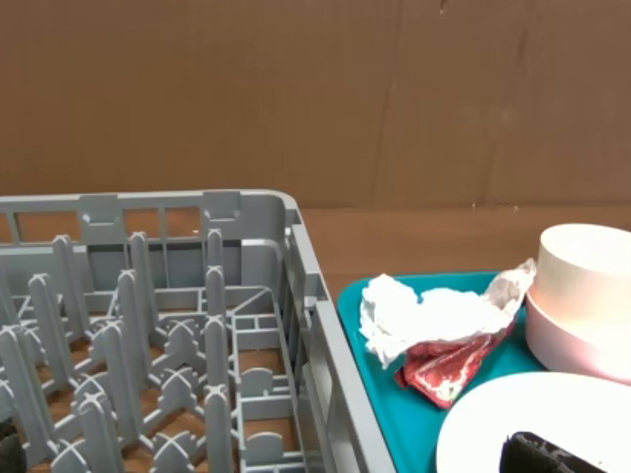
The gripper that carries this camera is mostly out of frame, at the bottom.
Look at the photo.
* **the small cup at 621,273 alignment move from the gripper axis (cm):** 22 to the right, 6 down
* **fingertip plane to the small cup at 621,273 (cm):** 20
